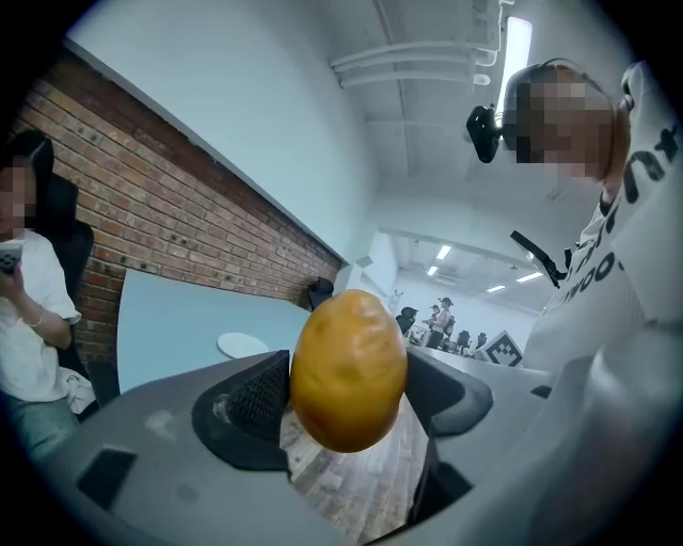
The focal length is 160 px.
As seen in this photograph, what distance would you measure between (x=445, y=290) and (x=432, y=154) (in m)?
5.371

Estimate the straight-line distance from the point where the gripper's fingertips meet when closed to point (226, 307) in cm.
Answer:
80.5

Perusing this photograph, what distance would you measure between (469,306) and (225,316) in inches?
291.36

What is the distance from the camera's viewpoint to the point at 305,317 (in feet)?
3.766

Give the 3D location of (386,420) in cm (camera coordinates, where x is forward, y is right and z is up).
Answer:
(6.8, 2.4, -8.2)

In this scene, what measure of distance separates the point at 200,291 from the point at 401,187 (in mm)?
2840

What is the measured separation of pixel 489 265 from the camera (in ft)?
12.483

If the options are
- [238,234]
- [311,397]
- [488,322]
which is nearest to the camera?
[311,397]

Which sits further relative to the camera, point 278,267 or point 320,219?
point 320,219

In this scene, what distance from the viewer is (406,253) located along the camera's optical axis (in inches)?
211.16

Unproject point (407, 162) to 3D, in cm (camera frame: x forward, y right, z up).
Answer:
(207.9, 96.2, 166.0)

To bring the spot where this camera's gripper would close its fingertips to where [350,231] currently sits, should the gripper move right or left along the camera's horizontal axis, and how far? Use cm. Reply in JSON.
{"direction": "right", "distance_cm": 8.6}

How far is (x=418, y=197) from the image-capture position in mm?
2244

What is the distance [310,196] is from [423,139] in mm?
1910

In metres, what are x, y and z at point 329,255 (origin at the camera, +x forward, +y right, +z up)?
(2.027, -0.179, 0.213)

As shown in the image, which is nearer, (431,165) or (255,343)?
(255,343)

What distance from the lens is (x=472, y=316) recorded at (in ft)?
17.347

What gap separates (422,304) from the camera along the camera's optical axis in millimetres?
5961

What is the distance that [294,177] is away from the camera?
3.384ft

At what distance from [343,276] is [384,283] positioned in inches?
115.41

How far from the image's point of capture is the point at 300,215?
121.3cm

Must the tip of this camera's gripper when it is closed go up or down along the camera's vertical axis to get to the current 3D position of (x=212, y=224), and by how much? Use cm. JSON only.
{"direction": "up", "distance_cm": 32.9}

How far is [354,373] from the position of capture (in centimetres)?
6.6

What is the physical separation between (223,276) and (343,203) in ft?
4.507

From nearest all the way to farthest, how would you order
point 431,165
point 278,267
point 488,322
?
1. point 278,267
2. point 431,165
3. point 488,322

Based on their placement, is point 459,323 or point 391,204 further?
point 459,323

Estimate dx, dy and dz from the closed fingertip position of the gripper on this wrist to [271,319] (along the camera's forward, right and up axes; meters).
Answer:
(0.690, -0.389, -0.198)
